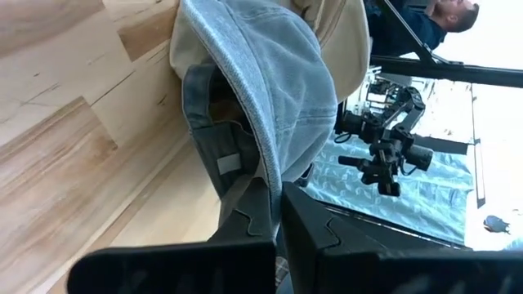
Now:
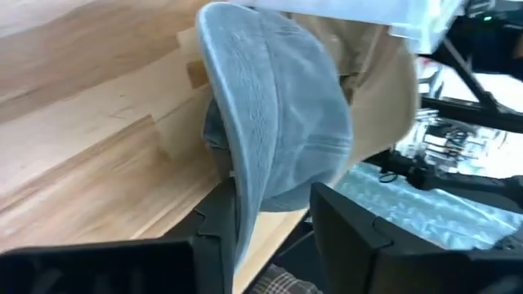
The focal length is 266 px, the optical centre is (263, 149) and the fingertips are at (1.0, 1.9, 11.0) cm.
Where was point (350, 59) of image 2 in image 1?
[300, 15]
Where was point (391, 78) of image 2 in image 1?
[342, 32]
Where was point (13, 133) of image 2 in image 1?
out of view
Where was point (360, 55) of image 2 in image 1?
[311, 9]
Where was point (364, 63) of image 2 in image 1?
[316, 19]
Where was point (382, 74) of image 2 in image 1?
[334, 28]
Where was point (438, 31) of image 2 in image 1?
out of view
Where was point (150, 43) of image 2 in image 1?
[62, 3]
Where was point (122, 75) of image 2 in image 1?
[27, 48]
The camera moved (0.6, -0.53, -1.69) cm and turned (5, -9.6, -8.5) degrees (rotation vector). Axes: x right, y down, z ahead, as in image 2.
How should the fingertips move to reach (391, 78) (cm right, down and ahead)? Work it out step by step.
Same point in image 1: (342, 32)
Lens distortion: small
Without the rotation = (342, 32) rotated by (-5, 9.6, 8.5) degrees = (406, 68)
Shift in x = 406 - 391 = 15 px
Pixels from centre = 406 - 263 = 143 px
Depth = (focal length · move right - pixels from centre · move ahead) / shift = (266 · 0.6 - 143 · (-1.69)) / 15 = (159.6 - (-241.67)) / 15 = 401.27 / 15 = 26.8 cm
Right of the camera = (x - centre x) · depth / focal length = (391 - 263) · 26.8 / 266 = 12.9 cm
Down from the camera = (y - centre y) · depth / focal length = (78 - 149) · 26.8 / 266 = -7.2 cm
From the fingertips = (right, down, depth) - fingertips = (12.9, -7.2, 26.8) - (1.0, 1.9, 11.0) = (11.9, -9.1, 15.8) cm
Between the fingers? no
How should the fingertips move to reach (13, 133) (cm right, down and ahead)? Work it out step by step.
Same point in image 1: out of view, so can't triangulate
Depth by eye ≈ 13.3 cm
Right of the camera ≈ -12.7 cm
Down from the camera ≈ -0.8 cm
From the fingertips = (right, down, depth) - fingertips = (-12.7, -0.8, 13.3) - (1.0, 1.9, 11.0) = (-13.7, -2.7, 2.3) cm
Between the fingers? no
